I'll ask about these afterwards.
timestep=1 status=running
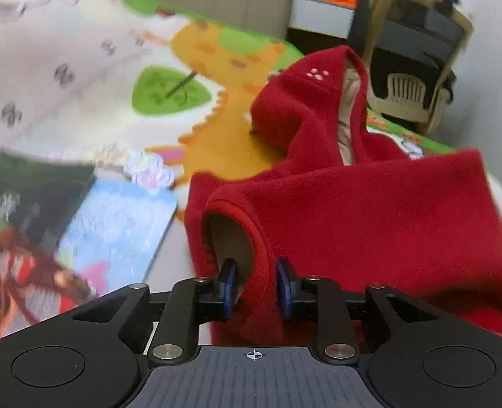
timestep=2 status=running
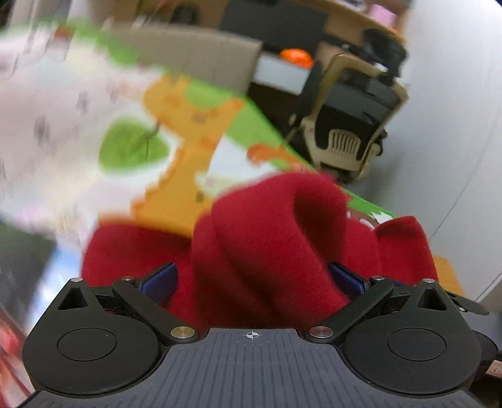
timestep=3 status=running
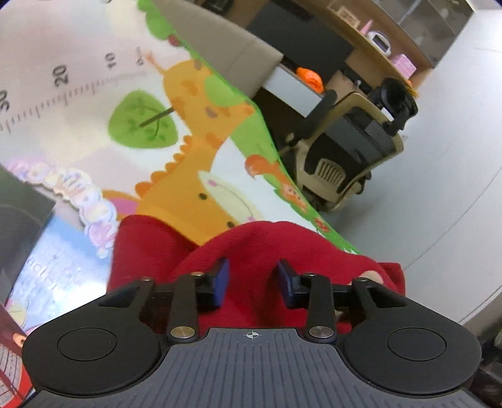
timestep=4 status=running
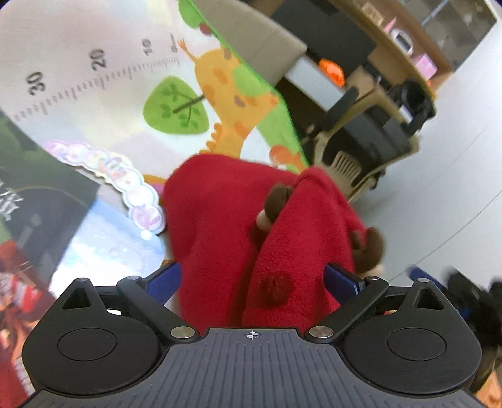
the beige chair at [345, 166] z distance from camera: 42.7 inches
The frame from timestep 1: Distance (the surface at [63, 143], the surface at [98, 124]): 2.5 inches
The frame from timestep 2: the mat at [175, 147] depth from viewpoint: 17.2 inches
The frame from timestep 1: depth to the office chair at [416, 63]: 36.1 inches
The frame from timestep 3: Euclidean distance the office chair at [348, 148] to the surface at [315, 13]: 43.2 inches
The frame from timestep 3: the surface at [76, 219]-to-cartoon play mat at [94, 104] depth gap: 3.4 inches
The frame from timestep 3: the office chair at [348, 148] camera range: 41.2 inches
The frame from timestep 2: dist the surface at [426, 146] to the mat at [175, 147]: 45.5 inches
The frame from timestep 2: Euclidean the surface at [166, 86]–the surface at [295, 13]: 52.3 inches
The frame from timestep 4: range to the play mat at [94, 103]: 9.4 inches
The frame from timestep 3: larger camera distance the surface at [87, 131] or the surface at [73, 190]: the surface at [87, 131]
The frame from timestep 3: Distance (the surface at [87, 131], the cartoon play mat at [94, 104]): 1.8 inches
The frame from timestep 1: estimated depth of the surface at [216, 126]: 15.2 inches
